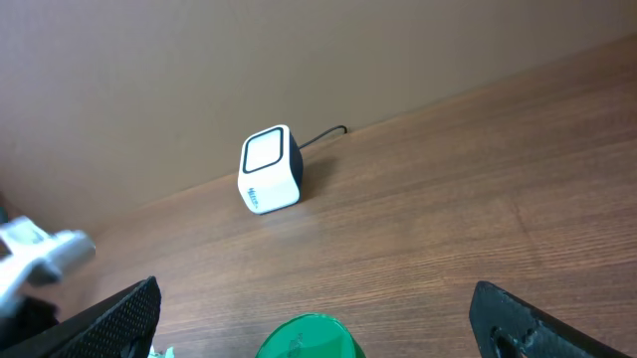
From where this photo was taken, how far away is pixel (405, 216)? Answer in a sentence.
That's 361 millimeters.
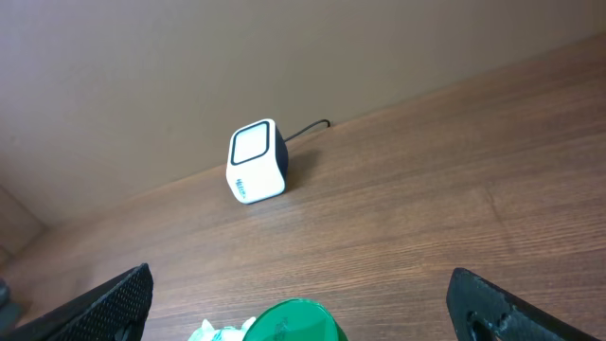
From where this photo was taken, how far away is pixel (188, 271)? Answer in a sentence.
That's 421 millimeters.
